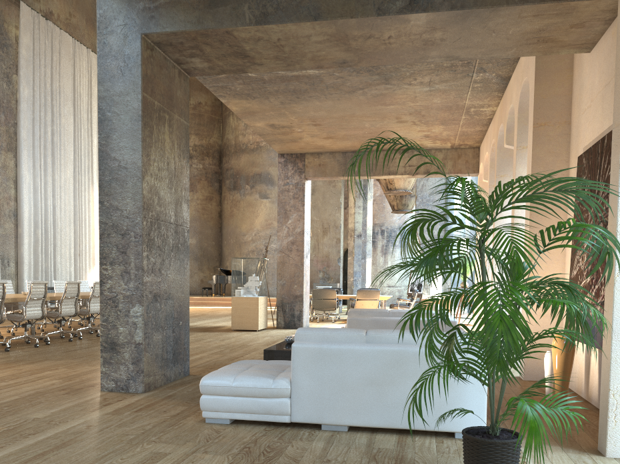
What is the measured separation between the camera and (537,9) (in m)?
5.04

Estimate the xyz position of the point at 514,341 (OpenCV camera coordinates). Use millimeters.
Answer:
(959, 511, 2717)

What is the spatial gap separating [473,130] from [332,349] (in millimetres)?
8048

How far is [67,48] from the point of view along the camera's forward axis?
19.2m

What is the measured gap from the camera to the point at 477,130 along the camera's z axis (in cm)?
1115

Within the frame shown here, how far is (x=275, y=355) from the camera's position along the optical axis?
18.9 ft

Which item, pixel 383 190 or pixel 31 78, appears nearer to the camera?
pixel 31 78

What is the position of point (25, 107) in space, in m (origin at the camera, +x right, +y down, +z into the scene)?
(-7.97, -3.44, 16.97)

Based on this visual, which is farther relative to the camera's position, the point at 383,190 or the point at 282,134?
the point at 383,190

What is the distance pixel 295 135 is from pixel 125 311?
6882 mm

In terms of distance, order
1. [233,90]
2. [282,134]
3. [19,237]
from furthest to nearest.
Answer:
[19,237]
[282,134]
[233,90]

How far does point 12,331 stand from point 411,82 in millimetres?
8129

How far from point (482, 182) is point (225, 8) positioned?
828cm

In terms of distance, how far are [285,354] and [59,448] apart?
8.62ft

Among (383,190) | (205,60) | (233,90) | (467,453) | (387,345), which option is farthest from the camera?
(383,190)

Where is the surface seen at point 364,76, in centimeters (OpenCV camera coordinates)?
(73, -208, 835)

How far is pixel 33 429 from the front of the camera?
3.92 metres

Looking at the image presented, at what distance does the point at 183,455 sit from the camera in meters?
3.38

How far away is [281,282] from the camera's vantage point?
42.6ft

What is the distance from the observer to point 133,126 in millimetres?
5504

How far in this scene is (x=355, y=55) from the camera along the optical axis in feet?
19.7

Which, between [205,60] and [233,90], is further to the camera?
[233,90]

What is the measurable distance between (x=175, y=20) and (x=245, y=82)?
124 inches
